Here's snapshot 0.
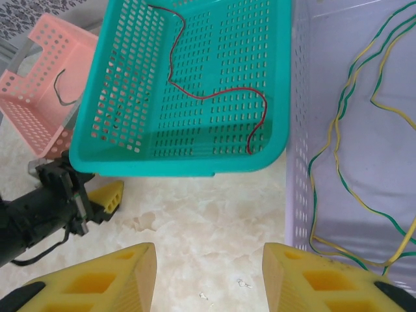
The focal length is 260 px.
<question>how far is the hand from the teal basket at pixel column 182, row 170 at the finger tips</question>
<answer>Approx. 14.3 centimeters.</answer>
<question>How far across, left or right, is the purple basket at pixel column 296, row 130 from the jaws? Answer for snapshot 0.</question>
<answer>Right: 7.9 centimeters.</answer>
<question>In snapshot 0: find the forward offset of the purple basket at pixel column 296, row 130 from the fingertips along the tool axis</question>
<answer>Approx. 15.0 centimeters.</answer>
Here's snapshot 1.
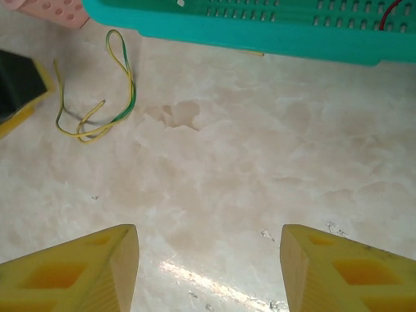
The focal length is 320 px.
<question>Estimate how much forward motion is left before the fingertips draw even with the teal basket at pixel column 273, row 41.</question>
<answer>Approx. 9.8 centimeters.</answer>
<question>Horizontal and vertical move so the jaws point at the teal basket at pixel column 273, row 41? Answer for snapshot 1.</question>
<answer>Right: 3.4 centimeters, up: 3.5 centimeters.</answer>
